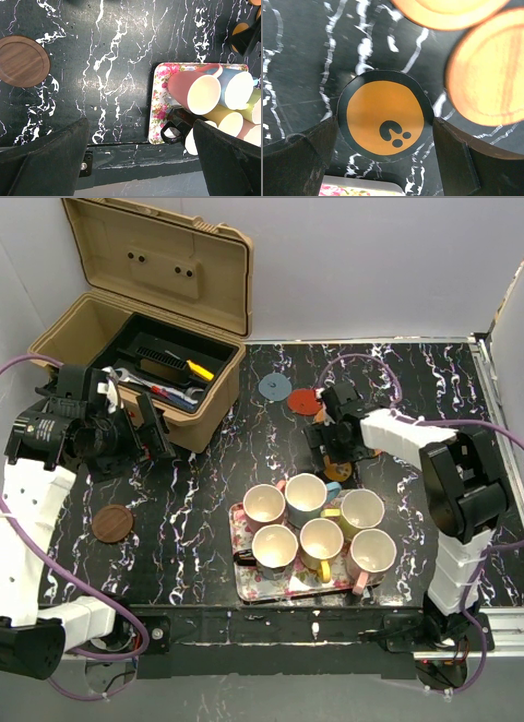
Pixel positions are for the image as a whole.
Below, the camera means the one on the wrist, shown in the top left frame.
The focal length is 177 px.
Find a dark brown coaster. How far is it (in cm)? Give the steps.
Pixel: (19, 61)
Endpoints: (1, 79), (37, 43)
Apparent size = √((37 − 1)² + (79 − 43)²) = 51 px
True size ≈ 8.9 cm
Distance from the camera = focal length × true size / apparent size = 177 × 8.9 / 51 = 30.9 cm
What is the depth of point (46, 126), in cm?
36.4
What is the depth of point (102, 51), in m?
0.354
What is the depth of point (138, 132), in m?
0.455
